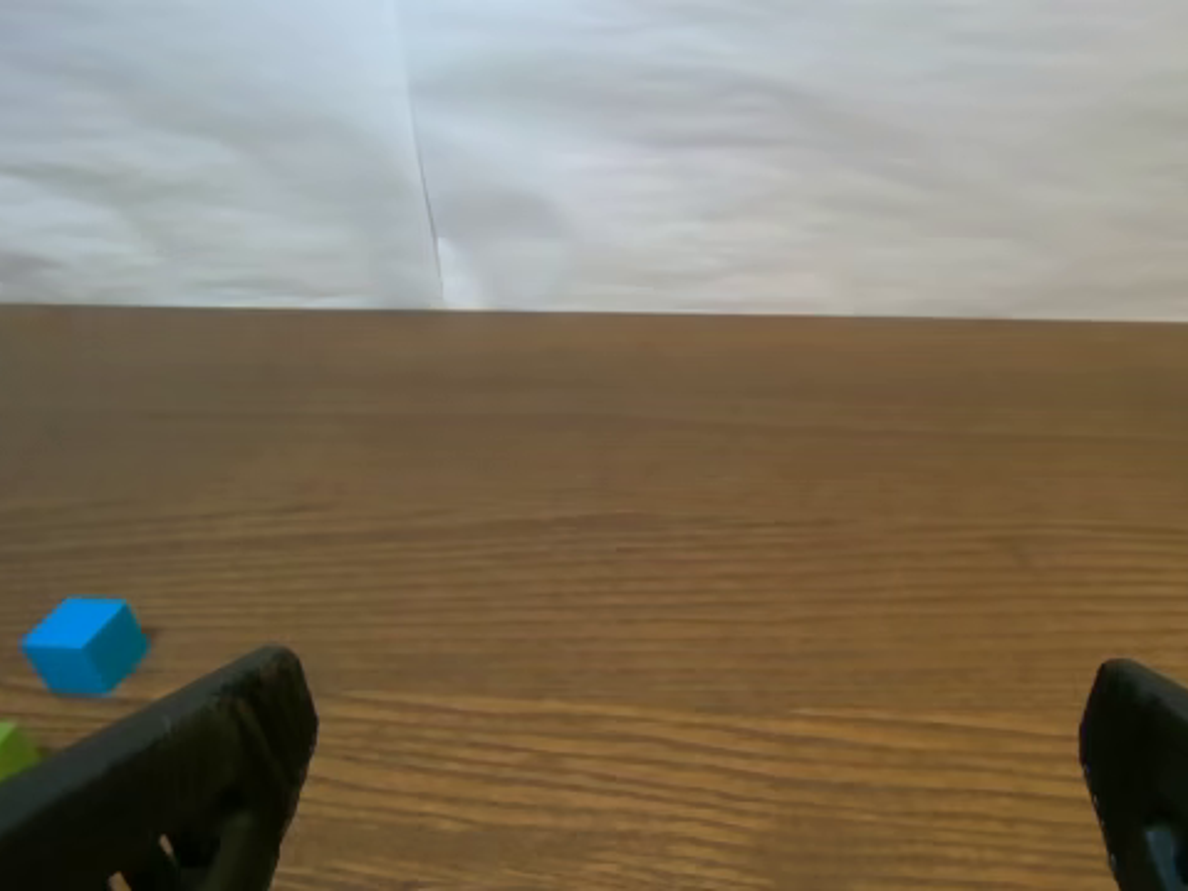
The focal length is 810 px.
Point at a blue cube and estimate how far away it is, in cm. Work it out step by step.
Pixel: (85, 647)
Endpoints: (55, 609), (119, 682)
Span in pixels = sqrt((119 - 55)^2 + (682 - 609)^2) = 97 px
Actual span ≈ 3.9 cm
Depth = focal length * actual span / span in pixels = 810 * 3.9 / 97 = 32.6 cm
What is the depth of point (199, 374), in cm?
55.6
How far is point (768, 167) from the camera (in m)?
0.57
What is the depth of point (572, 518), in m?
0.42
